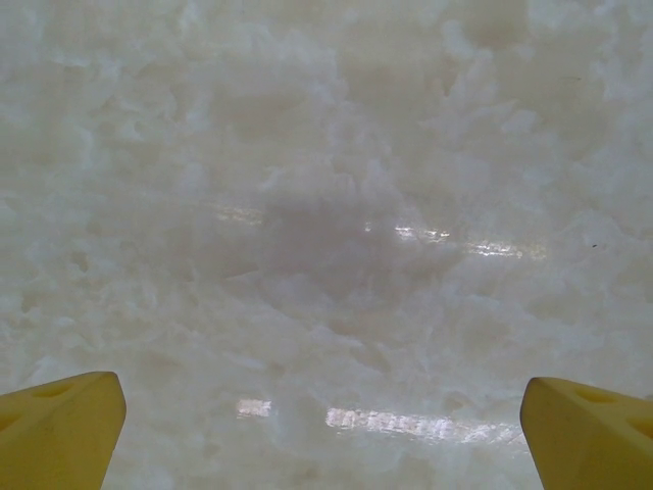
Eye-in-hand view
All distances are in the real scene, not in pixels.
distance from the point at column 351, row 277 to the point at column 92, row 383 is roughly 18.6 cm
The point at column 351, row 277 lies at roughly 25.7 cm from the camera.
Of the point at column 92, row 383 and the point at column 337, row 294, the one in front from the camera's view is the point at column 92, row 383.
The estimated depth of the point at column 61, row 317 from the camera is 26.7 cm.
The direct distance between the point at column 514, row 210 and the point at column 246, row 77 works out to 18.2 cm.
The point at column 61, row 317 and the point at column 523, row 254 sit about 30.5 cm from each other.
